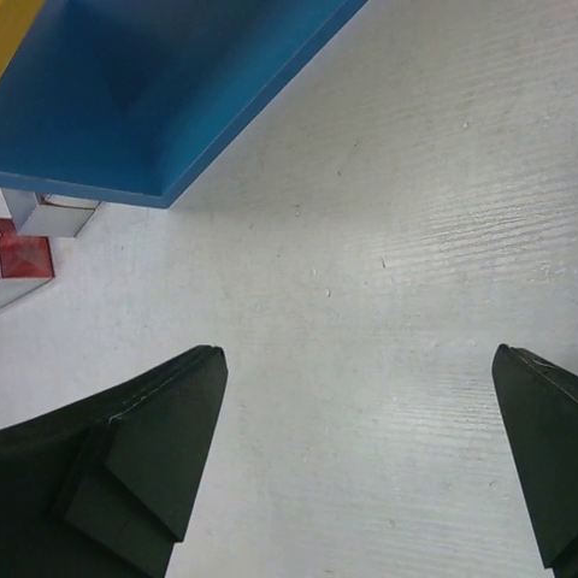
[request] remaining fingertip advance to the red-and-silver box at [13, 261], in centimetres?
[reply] It's 18.5 centimeters.
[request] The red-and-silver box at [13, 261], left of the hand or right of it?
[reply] Left.
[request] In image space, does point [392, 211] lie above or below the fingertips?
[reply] Point [392, 211] appears above the fingertips in the 2D image.
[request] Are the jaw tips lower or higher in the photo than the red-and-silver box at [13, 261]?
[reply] In the photo, the jaw tips appear lower than the red-and-silver box at [13, 261].
